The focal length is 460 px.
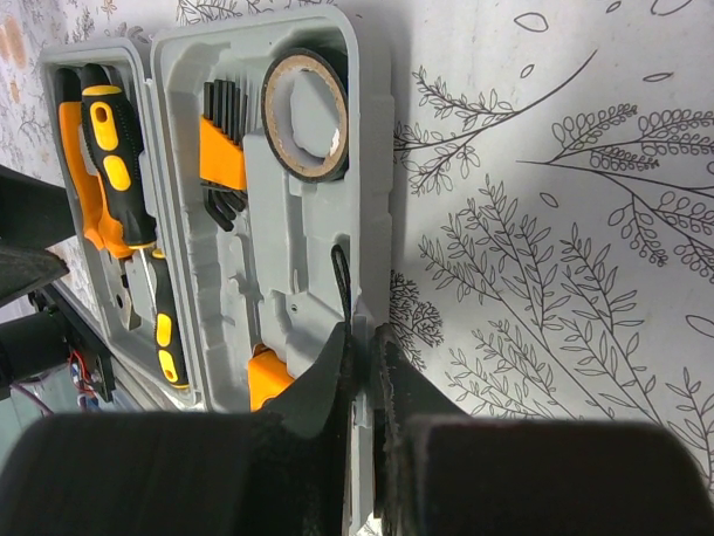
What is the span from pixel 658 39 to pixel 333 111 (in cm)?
8.6

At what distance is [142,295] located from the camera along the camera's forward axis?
285mm

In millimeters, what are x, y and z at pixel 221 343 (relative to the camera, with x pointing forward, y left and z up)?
(242, 71, -40)

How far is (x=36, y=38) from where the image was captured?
1.139 ft

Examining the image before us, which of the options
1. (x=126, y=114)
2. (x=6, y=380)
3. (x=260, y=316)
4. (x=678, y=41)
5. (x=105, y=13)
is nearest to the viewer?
(x=678, y=41)

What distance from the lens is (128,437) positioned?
3.3 cm

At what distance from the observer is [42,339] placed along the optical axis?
1.567ft

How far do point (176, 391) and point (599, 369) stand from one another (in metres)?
0.238

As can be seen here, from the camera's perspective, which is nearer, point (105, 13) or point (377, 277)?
point (377, 277)

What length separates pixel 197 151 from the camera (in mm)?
212

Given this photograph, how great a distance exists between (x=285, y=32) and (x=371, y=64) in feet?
0.121

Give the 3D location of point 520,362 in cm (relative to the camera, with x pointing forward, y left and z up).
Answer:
(14.2, -5.1, -3.0)

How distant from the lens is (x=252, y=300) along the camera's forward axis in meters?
0.213

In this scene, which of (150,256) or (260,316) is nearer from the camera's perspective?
(260,316)

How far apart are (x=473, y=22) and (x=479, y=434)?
4.82 inches

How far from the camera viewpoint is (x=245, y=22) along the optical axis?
0.157 m

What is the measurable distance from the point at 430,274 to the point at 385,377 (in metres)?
0.068

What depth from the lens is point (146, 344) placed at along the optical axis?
1.039ft

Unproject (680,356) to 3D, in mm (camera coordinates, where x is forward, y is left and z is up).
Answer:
(111, -81, -22)

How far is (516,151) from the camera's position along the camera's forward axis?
4.93 inches

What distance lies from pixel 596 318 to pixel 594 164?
0.041 metres

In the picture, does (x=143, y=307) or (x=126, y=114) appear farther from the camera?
(x=143, y=307)

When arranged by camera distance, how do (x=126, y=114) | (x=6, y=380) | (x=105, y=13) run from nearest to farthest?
(x=126, y=114), (x=105, y=13), (x=6, y=380)
